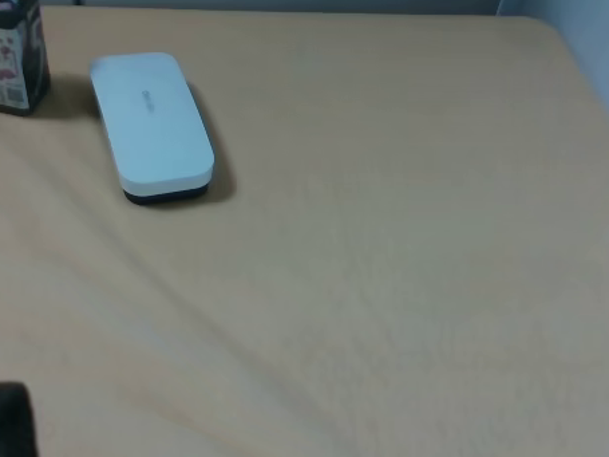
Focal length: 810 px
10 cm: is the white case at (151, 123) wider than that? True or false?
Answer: false
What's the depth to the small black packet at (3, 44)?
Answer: 51.9 cm
